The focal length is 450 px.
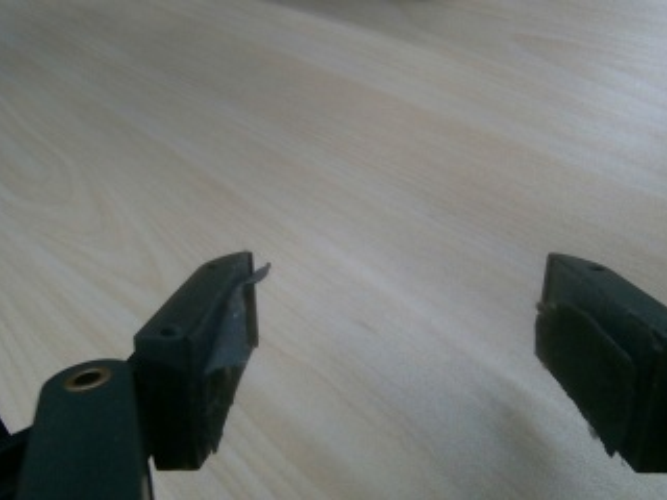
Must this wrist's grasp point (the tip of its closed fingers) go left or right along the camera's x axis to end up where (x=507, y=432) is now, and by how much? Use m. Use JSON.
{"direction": "right", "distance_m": 0.033}

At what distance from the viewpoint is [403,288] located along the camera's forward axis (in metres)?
0.152

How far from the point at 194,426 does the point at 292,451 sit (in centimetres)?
7.0

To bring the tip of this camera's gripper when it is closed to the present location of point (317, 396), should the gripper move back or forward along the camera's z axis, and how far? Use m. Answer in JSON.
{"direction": "forward", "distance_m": 0.025}

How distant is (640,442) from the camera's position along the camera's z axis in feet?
0.217

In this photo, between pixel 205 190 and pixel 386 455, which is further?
pixel 205 190

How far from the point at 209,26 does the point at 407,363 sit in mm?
236

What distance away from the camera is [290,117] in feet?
0.695

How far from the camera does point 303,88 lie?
0.728ft

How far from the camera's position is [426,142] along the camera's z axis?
0.613 ft

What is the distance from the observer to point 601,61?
0.195 meters

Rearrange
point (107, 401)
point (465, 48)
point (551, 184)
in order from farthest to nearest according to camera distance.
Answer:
1. point (465, 48)
2. point (551, 184)
3. point (107, 401)

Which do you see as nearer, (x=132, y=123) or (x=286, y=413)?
(x=286, y=413)

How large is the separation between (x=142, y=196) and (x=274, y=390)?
11.0 cm

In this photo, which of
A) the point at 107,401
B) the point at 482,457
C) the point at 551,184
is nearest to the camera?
the point at 107,401

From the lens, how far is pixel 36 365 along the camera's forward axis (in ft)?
0.532

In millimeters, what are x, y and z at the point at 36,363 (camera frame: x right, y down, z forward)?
(-103, 40, 162)

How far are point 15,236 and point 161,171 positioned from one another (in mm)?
67

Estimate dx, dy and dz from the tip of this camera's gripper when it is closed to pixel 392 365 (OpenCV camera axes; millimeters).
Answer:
(4, 29, 26)

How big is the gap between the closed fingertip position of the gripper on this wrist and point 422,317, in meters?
0.039

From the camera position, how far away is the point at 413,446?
0.124 meters

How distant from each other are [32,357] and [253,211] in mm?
93

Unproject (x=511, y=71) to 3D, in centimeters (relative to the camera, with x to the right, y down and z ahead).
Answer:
(8.1, -8.1, 20.2)

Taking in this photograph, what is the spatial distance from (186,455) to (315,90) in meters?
0.186

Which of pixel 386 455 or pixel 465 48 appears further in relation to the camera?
pixel 465 48

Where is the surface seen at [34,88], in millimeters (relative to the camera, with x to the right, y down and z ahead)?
(-172, -93, 268)

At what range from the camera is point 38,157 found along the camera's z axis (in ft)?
0.755
